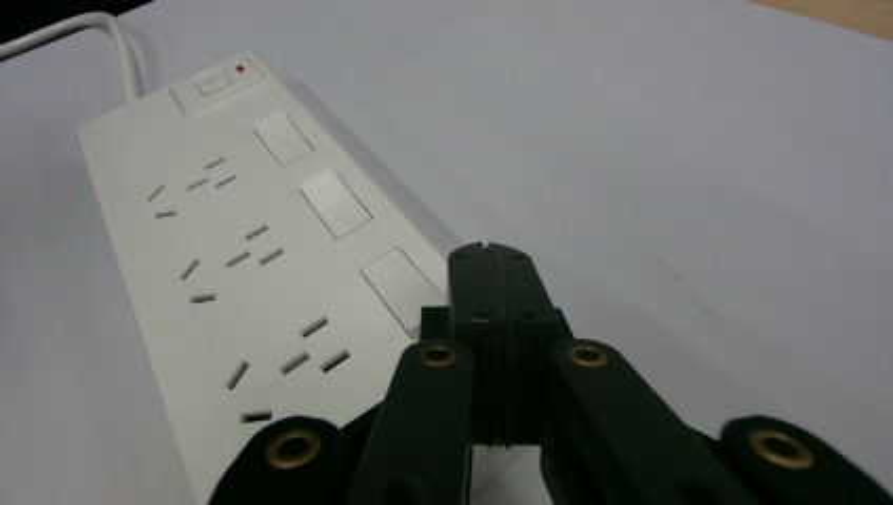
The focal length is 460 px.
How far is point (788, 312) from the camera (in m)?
0.139
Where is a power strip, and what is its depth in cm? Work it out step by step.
Position in the image: (283, 270)
Endpoints: (138, 315), (390, 202)
Size in the image = sqrt((390 - 138)**2 + (315 - 202)**2) = 276 px
Real size ~ 8.3 cm
Depth = focal length * real size / size in the image = 460 * 8.3 / 276 = 13.8 cm
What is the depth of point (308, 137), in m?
0.175
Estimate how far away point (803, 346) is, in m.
0.133
